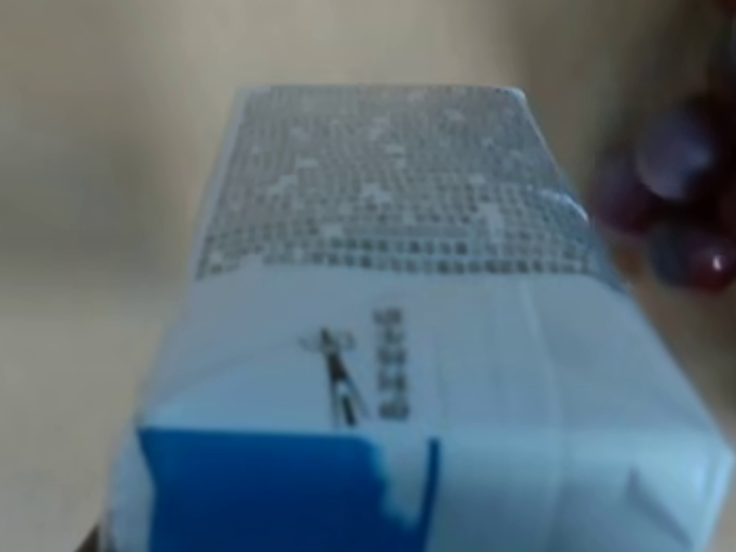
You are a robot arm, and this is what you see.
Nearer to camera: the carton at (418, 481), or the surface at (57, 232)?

carton at (418, 481)

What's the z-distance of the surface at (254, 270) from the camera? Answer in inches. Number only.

3.7

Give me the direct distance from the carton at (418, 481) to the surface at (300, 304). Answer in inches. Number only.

0.8

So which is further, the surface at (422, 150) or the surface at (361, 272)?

surface at (422, 150)

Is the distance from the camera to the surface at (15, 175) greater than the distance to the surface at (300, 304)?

Yep

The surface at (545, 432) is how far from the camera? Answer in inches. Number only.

3.0

